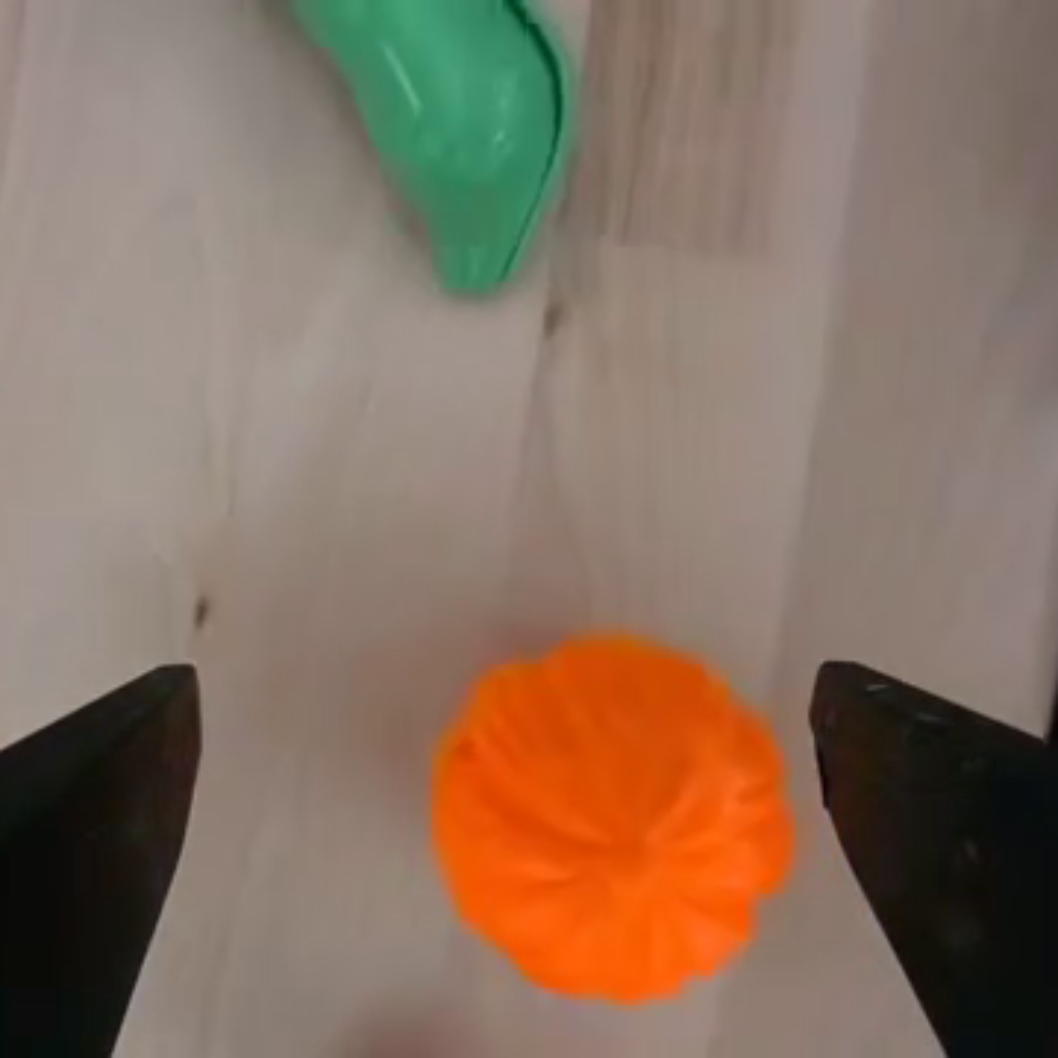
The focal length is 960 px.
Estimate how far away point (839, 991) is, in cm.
14.1
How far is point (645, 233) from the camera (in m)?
0.146
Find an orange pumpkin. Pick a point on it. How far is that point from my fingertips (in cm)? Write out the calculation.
Where the fingertips would meet: at (482, 705), depth ≈ 11.0 cm
Orange pumpkin: at (615, 833), depth ≈ 11.2 cm
Forward = object depth − fingertip depth = 11.2 − 11.0 = 0.2 cm
Right of the fingertips ≈ 1.6 cm
Down from the fingertips ≈ 1.6 cm
Total distance = √(forward² + right² + down²) = √(0.2² + 1.6² + 1.6²) = 2.3 cm
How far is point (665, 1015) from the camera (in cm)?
14.2
